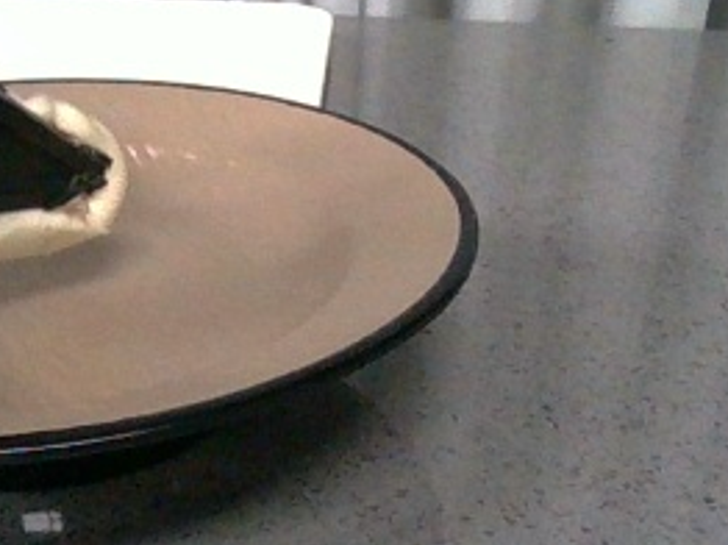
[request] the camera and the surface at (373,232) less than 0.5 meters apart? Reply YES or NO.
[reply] YES
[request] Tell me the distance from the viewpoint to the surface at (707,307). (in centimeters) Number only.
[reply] 35.9
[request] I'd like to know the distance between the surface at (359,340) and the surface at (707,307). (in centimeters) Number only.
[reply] 17.6
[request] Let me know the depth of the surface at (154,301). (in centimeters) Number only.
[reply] 30.1
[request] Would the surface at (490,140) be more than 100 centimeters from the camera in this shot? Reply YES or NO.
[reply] NO
